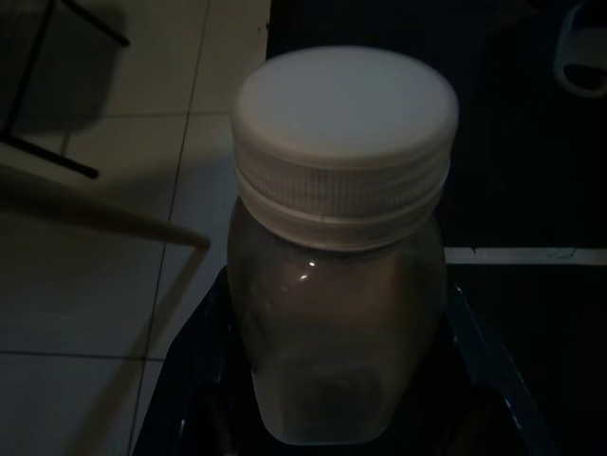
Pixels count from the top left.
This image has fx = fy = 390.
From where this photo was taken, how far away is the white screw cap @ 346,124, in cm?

Estimated at 5.5 cm.

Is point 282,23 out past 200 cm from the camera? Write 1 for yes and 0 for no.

0

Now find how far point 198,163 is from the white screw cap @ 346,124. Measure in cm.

Straight line: 90.3 cm.

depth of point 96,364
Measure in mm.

Its depth is about 820 mm.

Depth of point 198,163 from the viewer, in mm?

Depth: 910 mm.

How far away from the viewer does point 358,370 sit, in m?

Somewhere near 0.072 m.

